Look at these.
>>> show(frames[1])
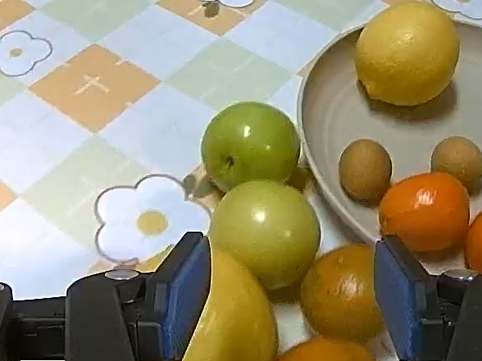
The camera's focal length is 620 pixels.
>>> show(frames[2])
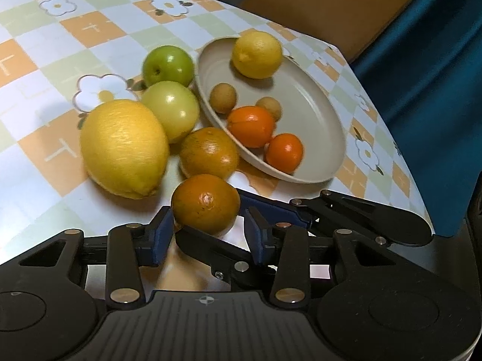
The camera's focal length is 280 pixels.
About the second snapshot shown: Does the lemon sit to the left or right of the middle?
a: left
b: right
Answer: a
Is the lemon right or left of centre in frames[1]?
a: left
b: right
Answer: b
